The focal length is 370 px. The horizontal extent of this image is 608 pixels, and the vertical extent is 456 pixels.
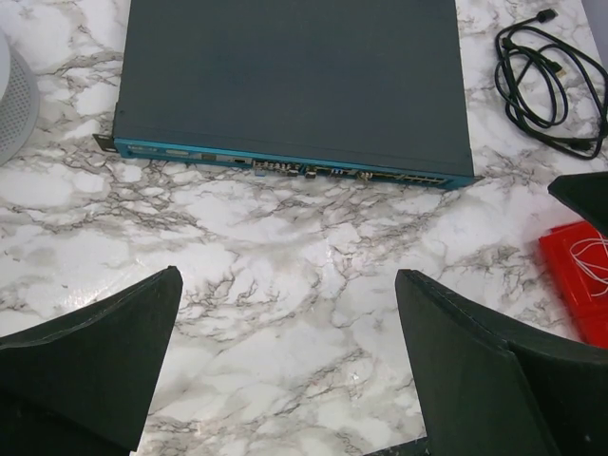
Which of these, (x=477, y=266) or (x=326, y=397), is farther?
(x=477, y=266)

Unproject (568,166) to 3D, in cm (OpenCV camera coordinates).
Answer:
(43.0, -10.8, 60.4)

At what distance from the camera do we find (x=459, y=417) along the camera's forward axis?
0.097 meters

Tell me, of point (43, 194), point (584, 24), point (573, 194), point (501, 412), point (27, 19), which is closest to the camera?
point (501, 412)

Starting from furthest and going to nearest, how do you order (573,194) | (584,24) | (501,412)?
(584,24), (573,194), (501,412)

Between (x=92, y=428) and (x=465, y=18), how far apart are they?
73.5 centimetres

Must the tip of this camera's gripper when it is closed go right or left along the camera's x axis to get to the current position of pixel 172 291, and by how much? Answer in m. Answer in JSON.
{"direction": "left", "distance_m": 0.045}

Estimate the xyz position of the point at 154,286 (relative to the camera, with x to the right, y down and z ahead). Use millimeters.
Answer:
(-51, 18, 125)

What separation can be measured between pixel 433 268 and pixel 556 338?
43.6cm

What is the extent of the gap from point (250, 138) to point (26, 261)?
26.9cm

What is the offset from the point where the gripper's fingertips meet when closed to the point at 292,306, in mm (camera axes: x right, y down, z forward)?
(-11, 69, 293)

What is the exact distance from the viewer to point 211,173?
45.0cm

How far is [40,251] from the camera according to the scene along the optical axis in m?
0.386

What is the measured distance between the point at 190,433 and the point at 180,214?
23.8 cm

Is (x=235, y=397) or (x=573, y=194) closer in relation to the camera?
(x=573, y=194)

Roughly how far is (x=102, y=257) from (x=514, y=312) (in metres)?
0.535

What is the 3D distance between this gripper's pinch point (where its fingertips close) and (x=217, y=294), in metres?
0.295

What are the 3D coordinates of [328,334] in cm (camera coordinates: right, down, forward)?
(2.6, 12.3, 44.6)

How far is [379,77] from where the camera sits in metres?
0.491

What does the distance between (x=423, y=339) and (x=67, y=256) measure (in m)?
0.396

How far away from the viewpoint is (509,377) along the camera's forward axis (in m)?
0.072

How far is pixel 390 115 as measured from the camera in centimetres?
48.3

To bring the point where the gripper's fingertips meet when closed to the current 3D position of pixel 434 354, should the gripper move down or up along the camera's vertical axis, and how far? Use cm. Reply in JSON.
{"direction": "down", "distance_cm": 1.9}

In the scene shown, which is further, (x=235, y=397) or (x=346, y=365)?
(x=346, y=365)

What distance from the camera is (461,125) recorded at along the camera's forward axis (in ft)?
1.669

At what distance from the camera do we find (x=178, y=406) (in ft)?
1.277

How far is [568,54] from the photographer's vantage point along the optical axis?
2.157 feet
